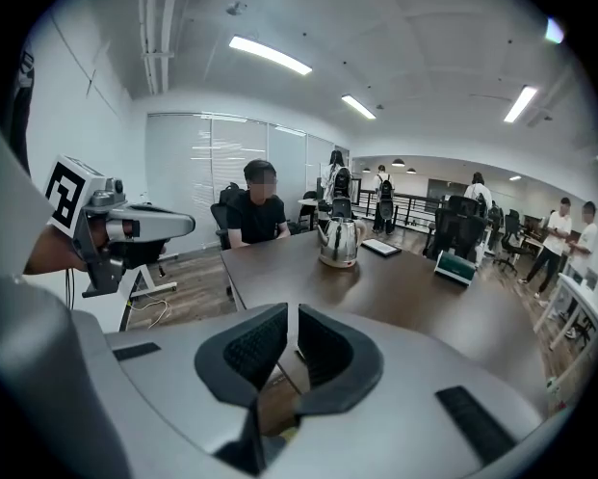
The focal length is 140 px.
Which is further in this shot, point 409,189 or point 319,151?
point 409,189

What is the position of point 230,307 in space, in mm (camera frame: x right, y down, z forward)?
(-644, 655, 1241)

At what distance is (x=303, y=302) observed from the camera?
387mm

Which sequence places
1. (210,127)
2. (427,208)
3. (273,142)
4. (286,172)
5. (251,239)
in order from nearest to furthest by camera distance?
(251,239), (210,127), (273,142), (286,172), (427,208)

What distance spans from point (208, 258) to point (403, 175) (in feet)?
19.40

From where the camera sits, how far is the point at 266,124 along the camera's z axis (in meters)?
2.45

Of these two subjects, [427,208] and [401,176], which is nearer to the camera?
[427,208]

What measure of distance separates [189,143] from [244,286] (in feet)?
8.77

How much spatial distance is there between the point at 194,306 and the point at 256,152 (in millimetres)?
2738

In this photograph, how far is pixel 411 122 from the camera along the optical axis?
2.77 m

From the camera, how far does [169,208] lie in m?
1.84

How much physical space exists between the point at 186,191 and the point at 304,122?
3040mm

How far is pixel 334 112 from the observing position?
3383mm

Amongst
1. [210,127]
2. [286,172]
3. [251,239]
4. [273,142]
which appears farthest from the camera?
[286,172]

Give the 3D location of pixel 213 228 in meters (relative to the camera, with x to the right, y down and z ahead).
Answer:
(-1.575, -0.187, 2.439)

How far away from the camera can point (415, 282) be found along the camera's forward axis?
44.8 cm

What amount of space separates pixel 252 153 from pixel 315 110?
222.7 cm

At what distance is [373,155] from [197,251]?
5284 millimetres

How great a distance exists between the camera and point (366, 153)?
4031mm

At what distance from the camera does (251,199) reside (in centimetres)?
95.0

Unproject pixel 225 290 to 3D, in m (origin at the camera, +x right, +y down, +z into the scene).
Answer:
(-0.802, 0.569, 1.462)

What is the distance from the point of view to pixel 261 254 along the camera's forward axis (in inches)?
25.37

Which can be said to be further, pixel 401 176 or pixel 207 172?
pixel 401 176
